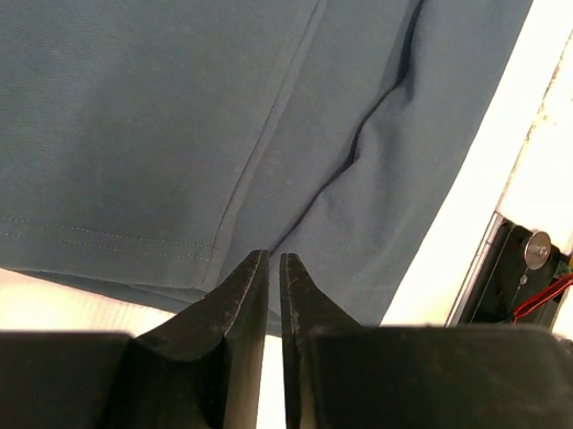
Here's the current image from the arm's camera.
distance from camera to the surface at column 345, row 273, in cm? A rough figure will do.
Its depth is about 25 centimetres.
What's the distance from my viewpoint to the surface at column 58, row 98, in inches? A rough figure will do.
It's about 7 inches away.
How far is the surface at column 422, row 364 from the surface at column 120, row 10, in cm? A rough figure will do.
Roughly 19 centimetres in a straight line.
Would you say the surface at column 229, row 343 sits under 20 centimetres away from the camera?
yes
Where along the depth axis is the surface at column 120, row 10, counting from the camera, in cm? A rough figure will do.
I'd estimate 18 centimetres.
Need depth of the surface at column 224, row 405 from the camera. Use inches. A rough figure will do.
It's roughly 3 inches from the lens.
